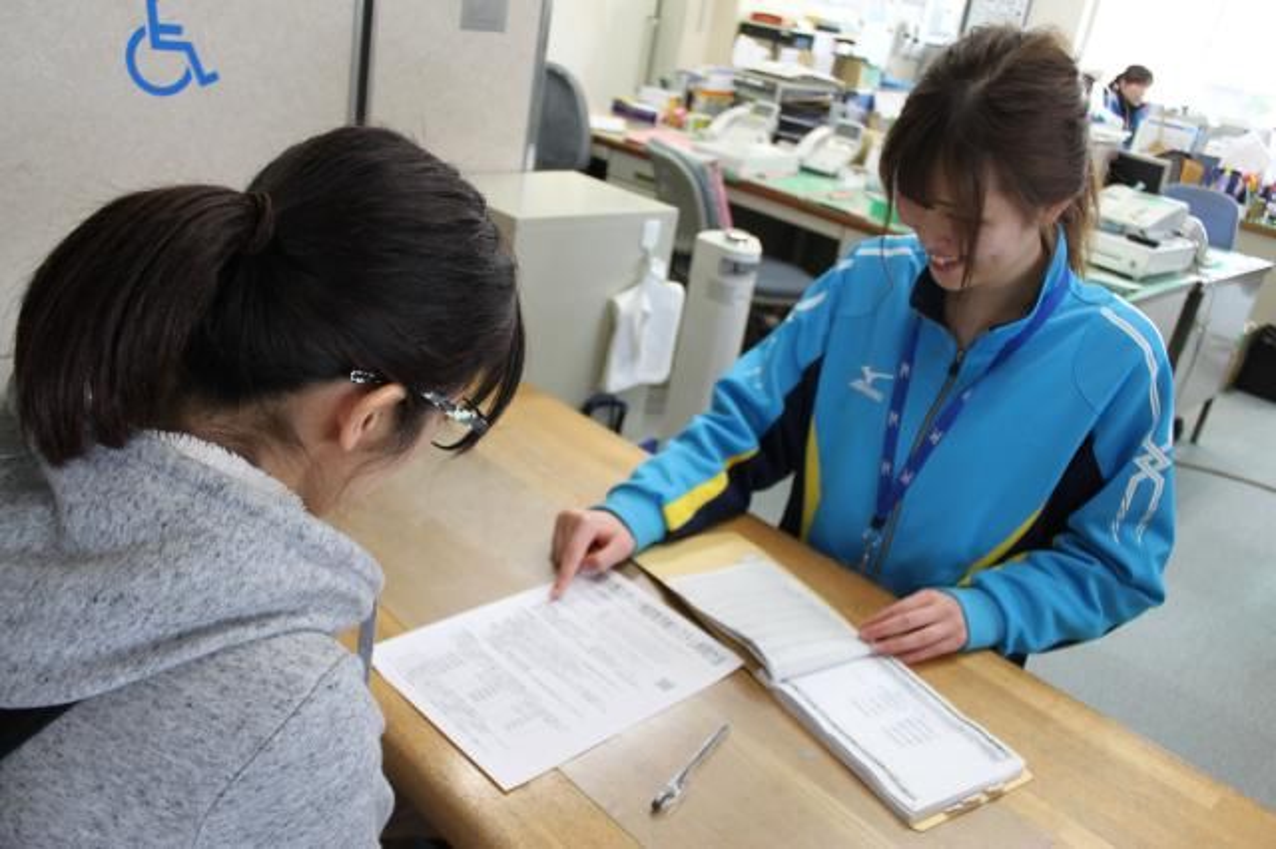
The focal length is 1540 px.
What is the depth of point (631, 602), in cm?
145.3
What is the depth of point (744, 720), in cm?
131.6
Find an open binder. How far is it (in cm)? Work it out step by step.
Location: (842, 682)
Edge pixels: (674, 547), (985, 802)
Apparent span = √((985 − 674)² + (802 − 547)²) = 402 px
Real span ≈ 35.6 cm
Distance from the camera = focal length × real span / apparent span = 1540 × 35.6 / 402 = 136.4 cm
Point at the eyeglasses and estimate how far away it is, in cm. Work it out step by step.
Location: (441, 405)
Edge pixels: (355, 369), (485, 431)
Apparent span = √((485 − 355)² + (431 − 369)²) = 144 px
Real span ≈ 10.4 cm
Distance from the camera = focal length × real span / apparent span = 1540 × 10.4 / 144 = 111.2 cm
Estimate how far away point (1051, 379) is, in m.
1.518
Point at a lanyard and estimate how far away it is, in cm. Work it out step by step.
Location: (940, 425)
Edge pixels: (862, 565), (1059, 282)
Apparent span = √((1059 − 862)² + (565 − 282)²) = 345 px
Real span ≈ 36.0 cm
Distance from the camera = focal length × real span / apparent span = 1540 × 36.0 / 345 = 160.7 cm
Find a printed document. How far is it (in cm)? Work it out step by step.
Location: (549, 674)
Edge pixels: (393, 686), (728, 650)
Apparent span = √((728 − 393)² + (686 − 650)²) = 337 px
Real span ≈ 29.3 cm
Distance from the camera = focal length × real span / apparent span = 1540 × 29.3 / 337 = 133.9 cm
